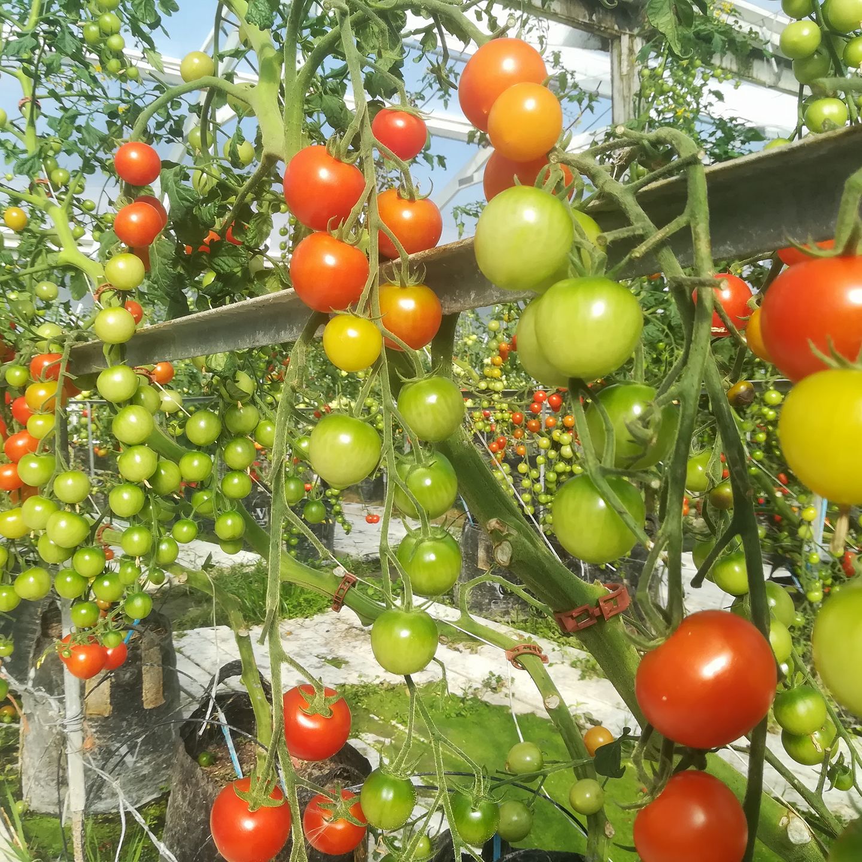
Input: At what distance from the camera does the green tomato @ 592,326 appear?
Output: 26.1 cm from the camera.
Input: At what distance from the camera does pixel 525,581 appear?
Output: 46.0 cm from the camera.
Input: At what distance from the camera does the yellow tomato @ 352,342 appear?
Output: 35.8 cm from the camera.
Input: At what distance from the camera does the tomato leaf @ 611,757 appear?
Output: 35.9 cm from the camera.
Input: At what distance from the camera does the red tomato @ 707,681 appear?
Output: 24.0 cm from the camera.
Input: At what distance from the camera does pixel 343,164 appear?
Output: 38.9 cm from the camera.
